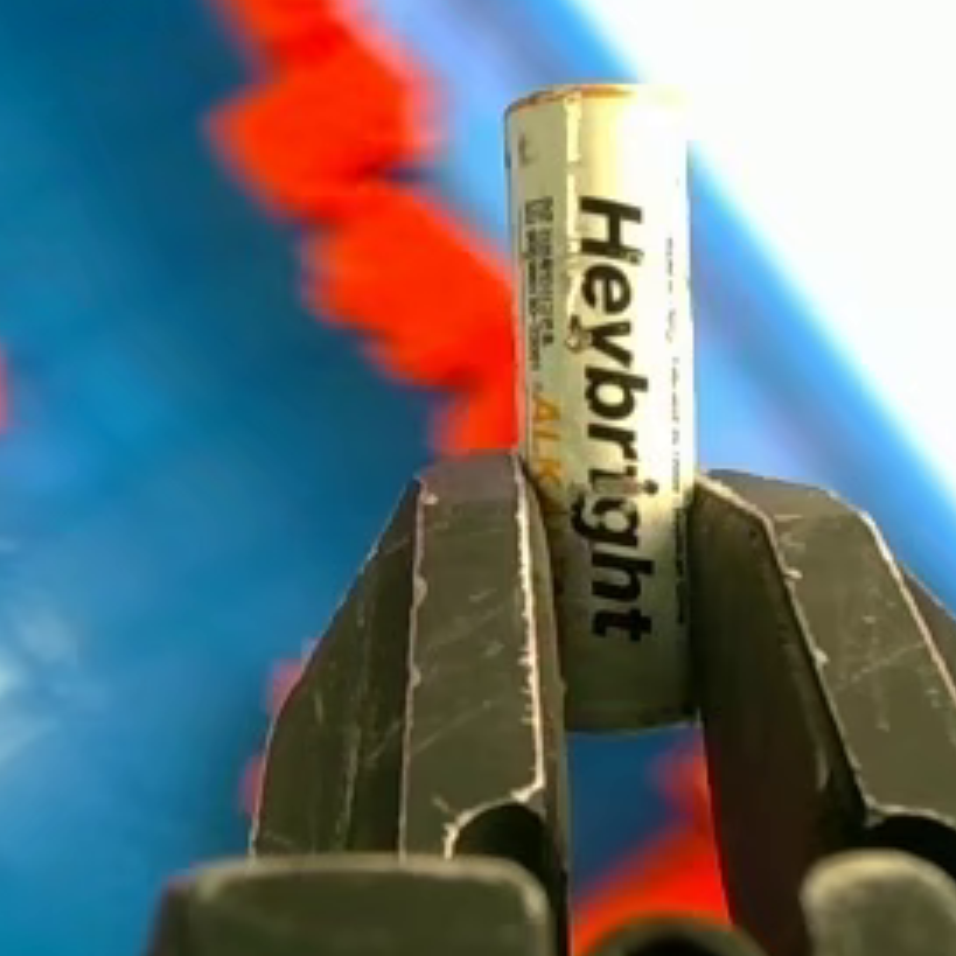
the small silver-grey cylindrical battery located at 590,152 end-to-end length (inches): 1.8
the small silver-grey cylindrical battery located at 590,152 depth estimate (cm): 9.7
